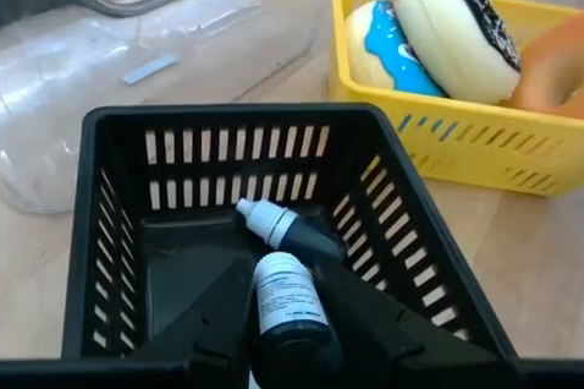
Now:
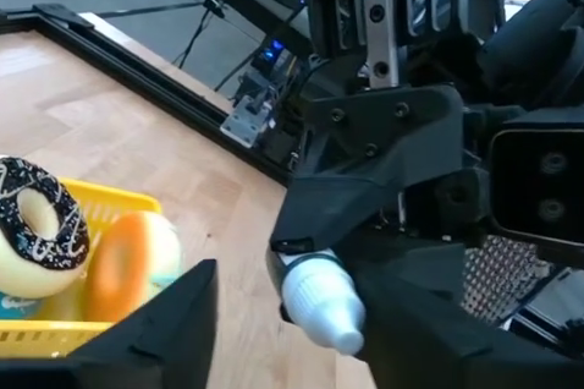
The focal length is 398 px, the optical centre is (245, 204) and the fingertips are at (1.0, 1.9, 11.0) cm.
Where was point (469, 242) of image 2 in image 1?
out of view
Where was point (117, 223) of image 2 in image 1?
[554, 30]
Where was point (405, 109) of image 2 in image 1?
out of view
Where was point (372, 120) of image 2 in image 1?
out of view
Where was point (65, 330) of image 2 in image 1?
[543, 129]
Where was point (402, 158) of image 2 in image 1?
out of view
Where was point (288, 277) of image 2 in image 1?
out of view
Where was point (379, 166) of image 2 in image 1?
out of view
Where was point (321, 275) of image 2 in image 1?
out of view
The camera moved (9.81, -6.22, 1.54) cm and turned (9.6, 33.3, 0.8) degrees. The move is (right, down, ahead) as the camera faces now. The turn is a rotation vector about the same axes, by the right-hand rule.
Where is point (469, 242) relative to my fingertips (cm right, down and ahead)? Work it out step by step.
In image 1: out of view, so can't triangulate
Depth by eye ≈ 16.5 cm
Right of the camera = (x - centre x) * depth / focal length = (469 - 245) * 16.5 / 398 = 9.3 cm
Down from the camera = (y - centre y) * depth / focal length = (242 - 204) * 16.5 / 398 = 1.6 cm
From the fingertips = (right, down, depth) - fingertips = (9.3, 1.6, 16.5) - (1.0, 1.9, 11.0) = (8.3, -0.3, 5.5) cm
If I closed now, would that point be between the fingertips? no
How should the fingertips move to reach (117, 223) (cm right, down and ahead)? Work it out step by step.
In image 1: (554, 30)
Lens distortion: small
Without the rotation = (554, 30) rotated by (-9.6, -33.3, -0.8) degrees = (268, 130)
Parallax in x = 268 - 117 = 151 px
Pixels from centre = 268 - 245 = 23 px
Depth = (focal length * move right - pixels from centre * move ahead) / parallax = (398 * 9.81 - 23 * 1.54) / 151 = (3904.38 - 35.42) / 151 = 3868.96 / 151 = 25.6 cm
Right of the camera = (x - centre x) * depth / focal length = (117 - 245) * 25.6 / 398 = -8.2 cm
Down from the camera = (y - centre y) * depth / focal length = (223 - 204) * 25.6 / 398 = 1.2 cm
From the fingertips = (right, down, depth) - fingertips = (-8.2, 1.2, 25.6) - (1.0, 1.9, 11.0) = (-9.2, -0.7, 14.6) cm
If I closed now, would that point be between the fingertips? no
